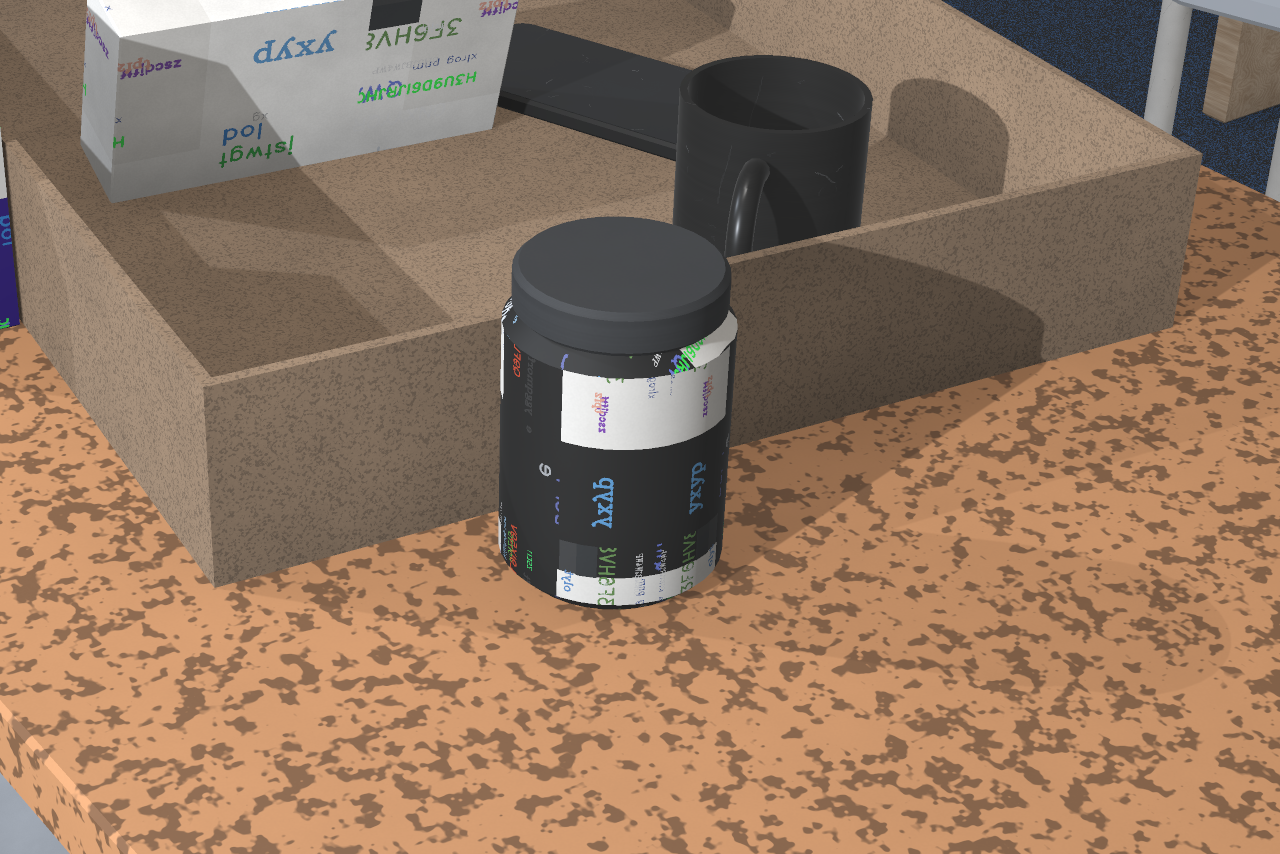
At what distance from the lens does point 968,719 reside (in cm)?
76.3

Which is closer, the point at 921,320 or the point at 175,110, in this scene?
the point at 921,320

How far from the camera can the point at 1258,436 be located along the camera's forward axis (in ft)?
2.999

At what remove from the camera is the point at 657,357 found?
0.756 metres

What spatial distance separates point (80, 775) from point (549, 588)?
0.161 m

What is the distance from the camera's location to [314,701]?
757mm

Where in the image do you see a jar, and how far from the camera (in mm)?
(615, 411), 759 mm

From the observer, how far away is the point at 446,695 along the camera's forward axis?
2.501 feet

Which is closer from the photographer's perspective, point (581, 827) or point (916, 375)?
point (581, 827)

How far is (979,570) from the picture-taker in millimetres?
832

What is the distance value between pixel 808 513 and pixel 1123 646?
4.73 inches

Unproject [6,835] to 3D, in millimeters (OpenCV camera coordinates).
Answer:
(-442, 285, 1745)

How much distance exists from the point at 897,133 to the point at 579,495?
1.284 feet

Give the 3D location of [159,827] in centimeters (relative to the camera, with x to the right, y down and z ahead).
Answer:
(-13.6, 11.3, 70.5)

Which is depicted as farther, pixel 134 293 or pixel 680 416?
pixel 134 293

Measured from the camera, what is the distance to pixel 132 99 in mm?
993

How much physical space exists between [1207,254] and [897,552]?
274 millimetres

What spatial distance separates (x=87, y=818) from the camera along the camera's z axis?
71.4 cm
